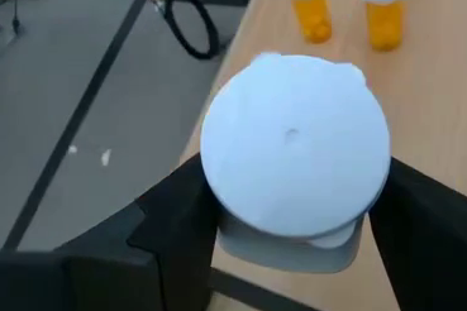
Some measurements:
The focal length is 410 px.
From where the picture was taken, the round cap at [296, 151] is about 8 centimeters away.
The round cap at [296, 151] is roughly 4 centimeters across.
